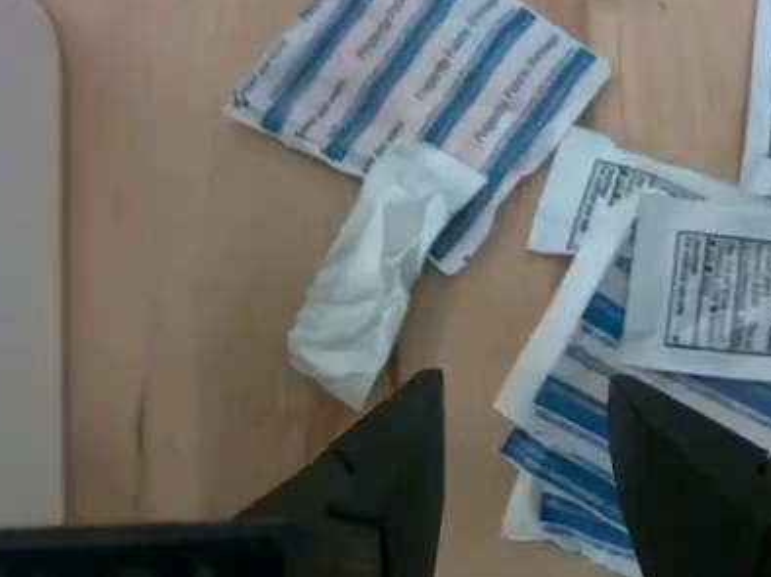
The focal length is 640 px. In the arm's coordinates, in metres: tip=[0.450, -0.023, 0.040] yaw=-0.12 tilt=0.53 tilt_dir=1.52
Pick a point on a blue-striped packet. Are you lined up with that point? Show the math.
Blue-striped packet: pixel (568, 419)
Going straight down, the gripper lands at: (529, 400)
Gap right in the image: about 0.008 m
Gap up in the image: about -0.004 m
Image right, in the arm's axes = (cos(yaw), sin(yaw)) = (cos(-0.12), sin(-0.12)) = (0.993, -0.120)
Image up, in the arm's axes = (-sin(yaw), cos(yaw)) = (0.120, 0.993)
Move = gap right * image right + gap up * image up = 0.008 * (0.993, -0.120) + (-0.004) * (0.120, 0.993) = (0.007, -0.005) m
New position = tip + move = (0.450, -0.023) + (0.007, -0.005) = (0.457, -0.028) m
Distance to move = sqrt(0.007^2 + (-0.005)^2) = 0.009 m
Lined up (within 0.02 m)? 0.009 < 0.02, so yes
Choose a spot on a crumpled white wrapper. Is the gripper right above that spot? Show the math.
Crumpled white wrapper: pixel (372, 284)
Going straight down, the gripper lands at: (529, 400)
Gap right in the image: about -0.032 m
Gap up in the image: about 0.024 m
Image right, in the arm's axes = (cos(yaw), sin(yaw)) = (cos(-0.12), sin(-0.12)) = (0.993, -0.120)
Image up, in the arm's axes = (-sin(yaw), cos(yaw)) = (0.120, 0.993)
Move = gap right * image right + gap up * image up = -0.032 * (0.993, -0.120) + 0.024 * (0.120, 0.993) = (-0.029, 0.028) m
New position = tip + move = (0.450, -0.023) + (-0.029, 0.028) = (0.421, 0.005) m
Distance to move = sqrt((-0.029)^2 + 0.028^2) = 0.040 m
Lined up (within 0.02 m)? 0.040 >= 0.02, so no
